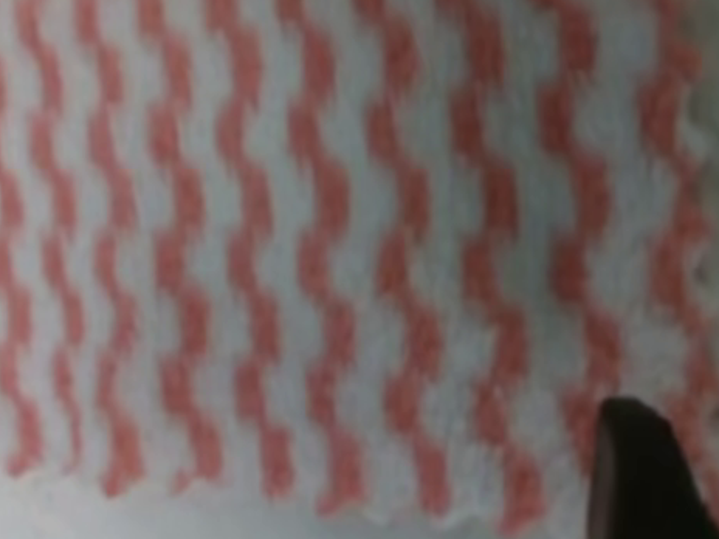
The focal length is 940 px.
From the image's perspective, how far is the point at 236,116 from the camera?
161mm

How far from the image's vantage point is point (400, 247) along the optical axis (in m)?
0.150

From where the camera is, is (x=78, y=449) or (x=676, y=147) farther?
(x=78, y=449)

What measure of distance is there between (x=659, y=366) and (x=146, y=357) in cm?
9.1

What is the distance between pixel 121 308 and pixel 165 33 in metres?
0.050

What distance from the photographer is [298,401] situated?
0.161 meters

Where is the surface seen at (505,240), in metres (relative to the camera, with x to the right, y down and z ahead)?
(0.022, -0.004, 0.142)

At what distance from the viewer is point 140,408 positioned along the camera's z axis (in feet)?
0.578

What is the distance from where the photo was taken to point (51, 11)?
0.177 m

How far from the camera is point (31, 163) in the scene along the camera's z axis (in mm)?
183

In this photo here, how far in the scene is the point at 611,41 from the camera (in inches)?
5.19

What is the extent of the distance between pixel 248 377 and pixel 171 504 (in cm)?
3.2

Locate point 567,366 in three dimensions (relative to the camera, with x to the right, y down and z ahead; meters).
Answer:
(0.031, 0.015, 0.141)

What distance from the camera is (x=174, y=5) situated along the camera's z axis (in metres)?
0.165

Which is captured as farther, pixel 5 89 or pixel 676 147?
pixel 5 89

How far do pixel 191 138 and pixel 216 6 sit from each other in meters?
0.023

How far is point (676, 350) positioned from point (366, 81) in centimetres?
6.2

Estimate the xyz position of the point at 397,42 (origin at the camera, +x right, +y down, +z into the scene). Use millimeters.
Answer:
(6, -35, 146)

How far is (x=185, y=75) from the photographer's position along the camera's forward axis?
0.541 feet

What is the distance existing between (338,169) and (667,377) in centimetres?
6.0
